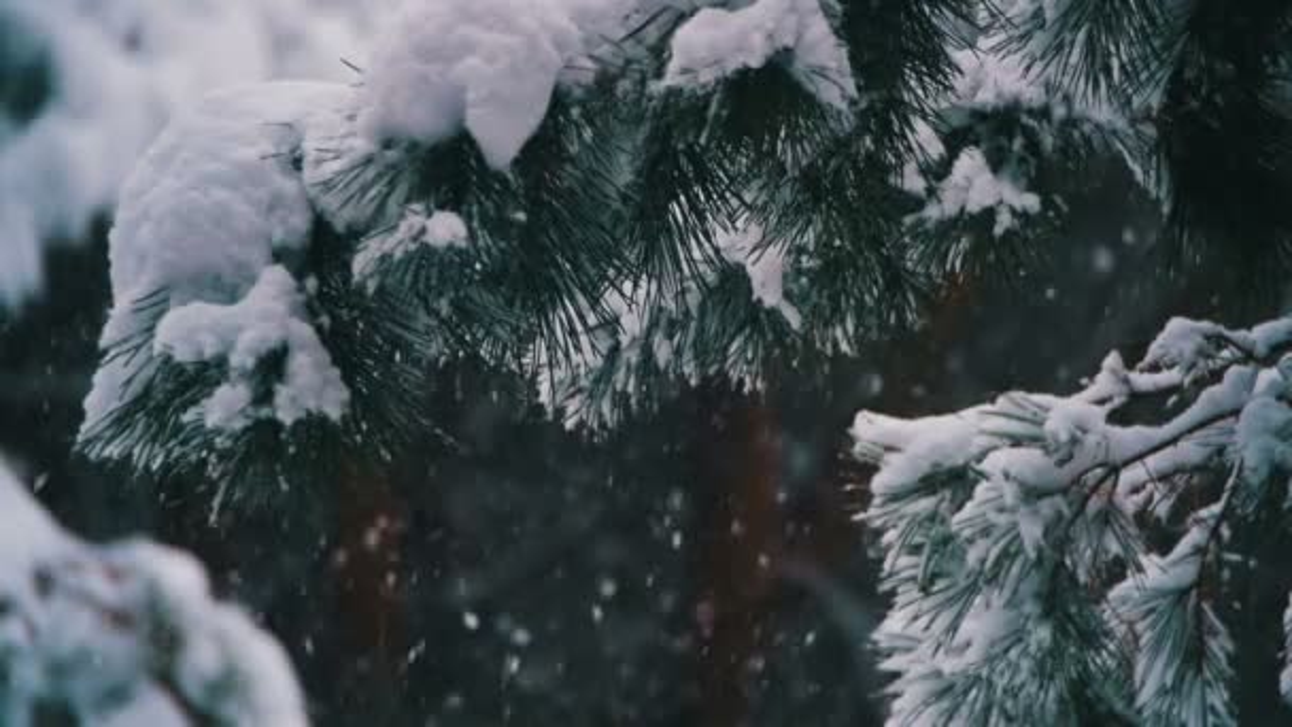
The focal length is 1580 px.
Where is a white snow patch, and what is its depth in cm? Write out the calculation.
Location: (251, 347)
Opposite edges: (166, 313), (349, 394)
Span in the image = sqrt((349 - 166)^2 + (394 - 313)^2) = 200 px
Actual span: about 10.6 cm
Depth = focal length * actual span / span in the image = 1580 * 10.6 / 200 = 83.7 cm
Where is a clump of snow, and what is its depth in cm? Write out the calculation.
Location: (215, 224)
Opposite edges: (92, 428), (283, 83)
Span in the image = sqrt((283 - 92)^2 + (428 - 83)^2) = 394 px
Actual span: about 22.8 cm
Depth = focal length * actual span / span in the image = 1580 * 22.8 / 394 = 91.4 cm
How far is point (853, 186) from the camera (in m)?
1.08
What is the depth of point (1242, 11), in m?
1.09
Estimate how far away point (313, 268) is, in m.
0.90
